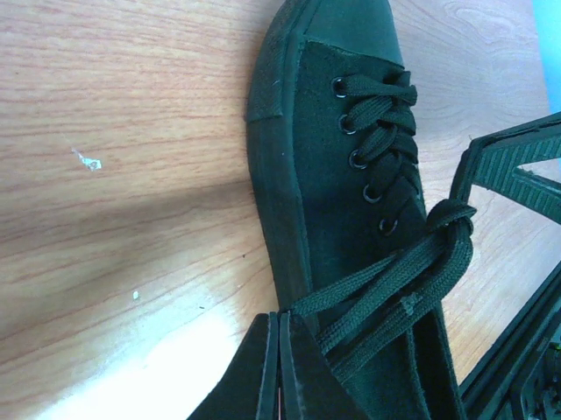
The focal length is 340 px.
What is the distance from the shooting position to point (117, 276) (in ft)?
0.404

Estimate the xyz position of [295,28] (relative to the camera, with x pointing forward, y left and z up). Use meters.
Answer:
(0.151, -0.008, 0.081)

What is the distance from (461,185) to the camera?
0.150m

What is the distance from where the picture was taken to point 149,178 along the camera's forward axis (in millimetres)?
133

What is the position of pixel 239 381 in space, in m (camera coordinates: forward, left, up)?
(0.061, 0.007, -0.030)

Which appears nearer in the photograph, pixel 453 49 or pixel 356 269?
pixel 356 269

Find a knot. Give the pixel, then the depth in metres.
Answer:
(452, 219), 0.111 metres

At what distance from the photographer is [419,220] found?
140 millimetres

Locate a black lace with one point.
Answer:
(386, 283)

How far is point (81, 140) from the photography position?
0.120 metres

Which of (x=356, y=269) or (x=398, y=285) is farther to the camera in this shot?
(x=356, y=269)

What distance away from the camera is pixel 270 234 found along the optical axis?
160 mm

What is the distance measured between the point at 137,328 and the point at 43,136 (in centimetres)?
7.4

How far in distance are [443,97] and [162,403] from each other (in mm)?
311

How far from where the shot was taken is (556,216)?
141 millimetres

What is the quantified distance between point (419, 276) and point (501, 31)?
1.467 feet

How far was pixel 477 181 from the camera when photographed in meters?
0.148

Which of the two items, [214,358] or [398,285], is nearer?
[398,285]

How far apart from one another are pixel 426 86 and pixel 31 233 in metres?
0.289
